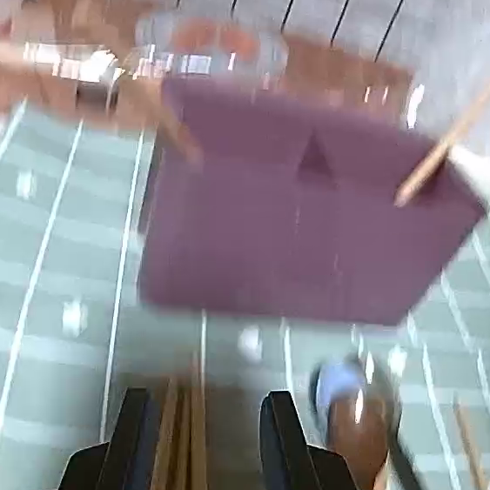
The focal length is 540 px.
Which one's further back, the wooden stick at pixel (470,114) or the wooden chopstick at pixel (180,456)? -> The wooden stick is more distant.
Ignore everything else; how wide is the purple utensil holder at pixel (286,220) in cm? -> Maybe 13.0 centimeters.
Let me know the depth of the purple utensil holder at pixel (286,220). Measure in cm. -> 26.3 centimeters or so.
